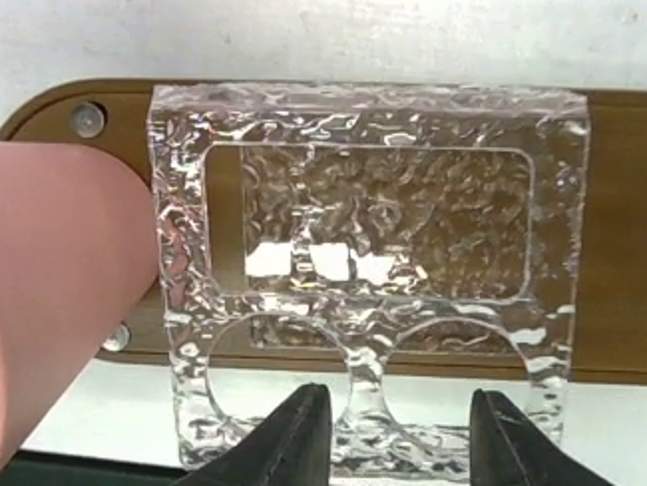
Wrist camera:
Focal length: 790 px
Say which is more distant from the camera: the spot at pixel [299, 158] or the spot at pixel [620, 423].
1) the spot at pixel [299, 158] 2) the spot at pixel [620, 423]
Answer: 2)
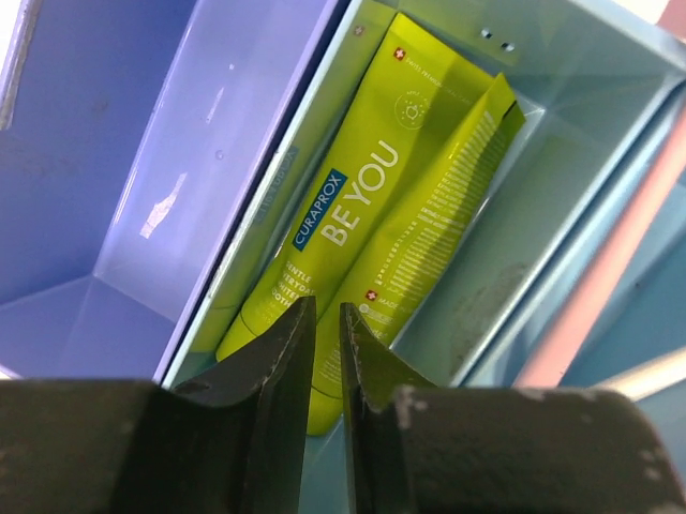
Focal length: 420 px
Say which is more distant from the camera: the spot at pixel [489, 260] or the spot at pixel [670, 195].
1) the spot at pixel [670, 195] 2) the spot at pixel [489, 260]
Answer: 1)
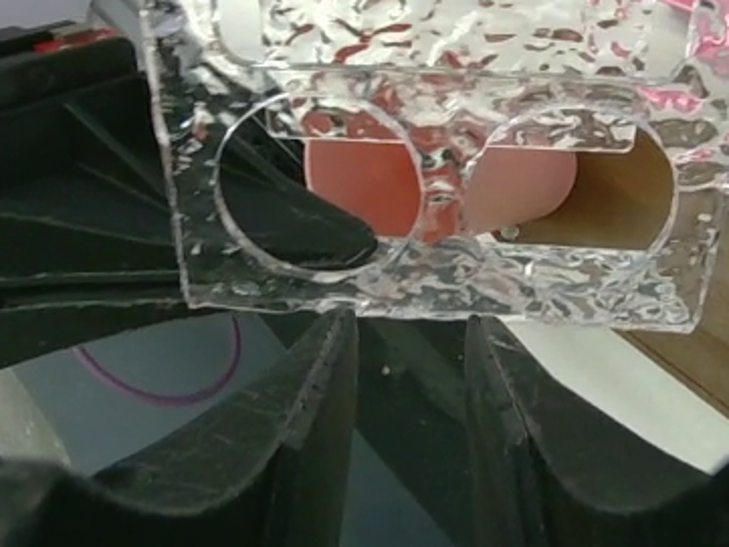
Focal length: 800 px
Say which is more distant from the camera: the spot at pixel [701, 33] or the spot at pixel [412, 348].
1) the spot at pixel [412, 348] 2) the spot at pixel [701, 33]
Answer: 1)
